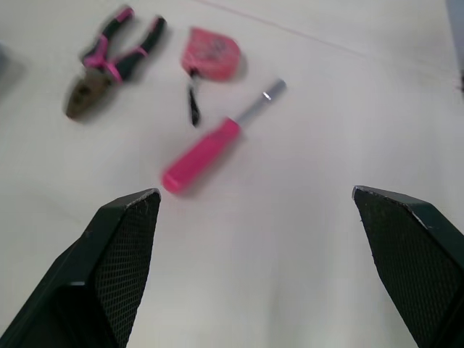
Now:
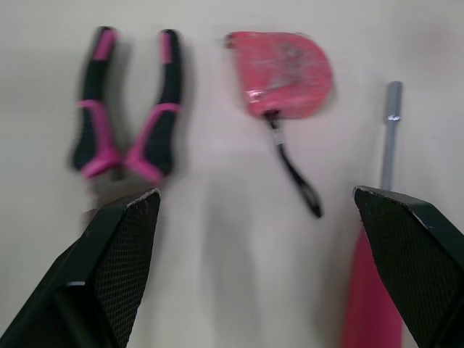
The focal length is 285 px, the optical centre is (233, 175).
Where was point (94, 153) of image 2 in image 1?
[93, 55]
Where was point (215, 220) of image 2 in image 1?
[139, 109]
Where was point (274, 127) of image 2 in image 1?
[192, 77]
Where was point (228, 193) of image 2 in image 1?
[153, 100]
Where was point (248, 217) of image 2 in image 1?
[157, 113]
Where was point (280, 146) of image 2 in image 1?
[191, 88]
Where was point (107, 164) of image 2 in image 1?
[97, 64]
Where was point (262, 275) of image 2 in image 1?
[149, 138]
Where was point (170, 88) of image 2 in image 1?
[145, 42]
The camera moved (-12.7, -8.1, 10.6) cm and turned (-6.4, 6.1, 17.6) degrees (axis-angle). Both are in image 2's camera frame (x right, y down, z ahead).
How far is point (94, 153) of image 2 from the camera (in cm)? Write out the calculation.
In image 1: (93, 55)
Lens distortion: small
Without the rotation = (93, 55) rotated by (6.4, -6.1, -17.6) degrees = (6, 66)
Parallax in x = 6 − 94 = -88 px
Pixels from centre = 6 − 233 = -227 px
Depth = (focal length × move right − pixels from centre × move ahead) / parallax = (285 × (-12.7) − (-227) × 10.6) / (-88) = (-3619.5 − (-2406.2)) / (-88) = -1213.3 / (-88) = 13.8 cm
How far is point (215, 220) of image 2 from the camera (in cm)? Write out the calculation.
In image 1: (139, 109)
Lens distortion: small
Without the rotation = (139, 109) rotated by (6.4, -6.1, -17.6) degrees = (79, 110)
Parallax in x = 79 − 215 = -136 px
Pixels from centre = 79 − 233 = -154 px
Depth = (focal length × move right − pixels from centre × move ahead) / parallax = (285 × (-12.7) − (-154) × 10.6) / (-136) = (-3619.5 − (-1632.4)) / (-136) = -1987.1 / (-136) = 14.6 cm
